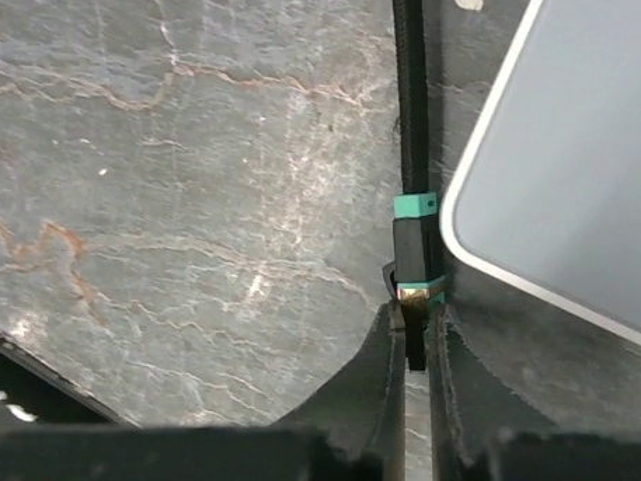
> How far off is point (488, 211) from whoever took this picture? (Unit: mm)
123 millimeters.
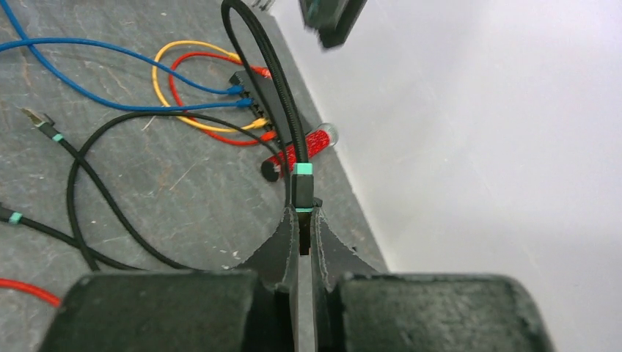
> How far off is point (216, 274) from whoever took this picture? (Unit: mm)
35 millimeters.
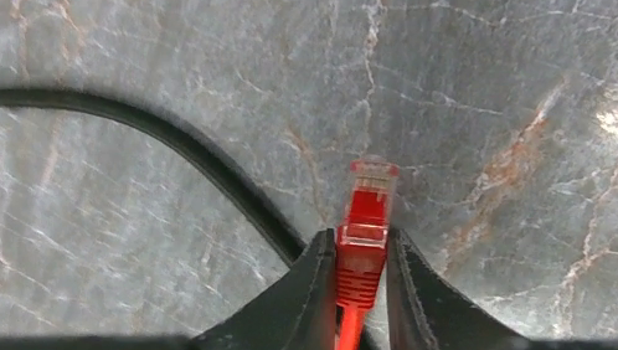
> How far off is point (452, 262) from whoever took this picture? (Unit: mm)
149 millimeters.
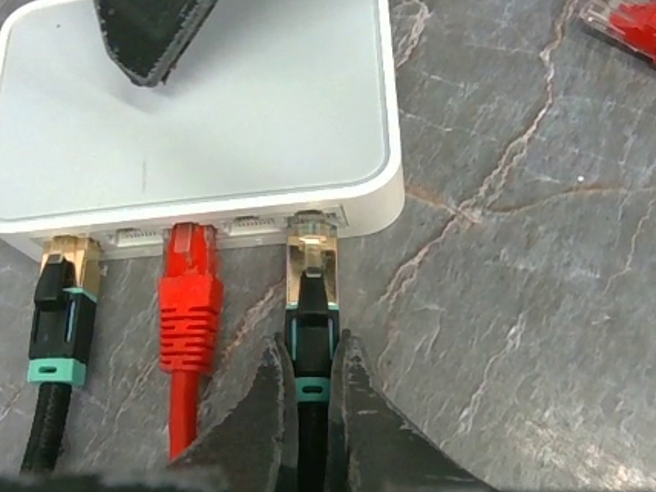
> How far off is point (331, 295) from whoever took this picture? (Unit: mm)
149 millimeters.
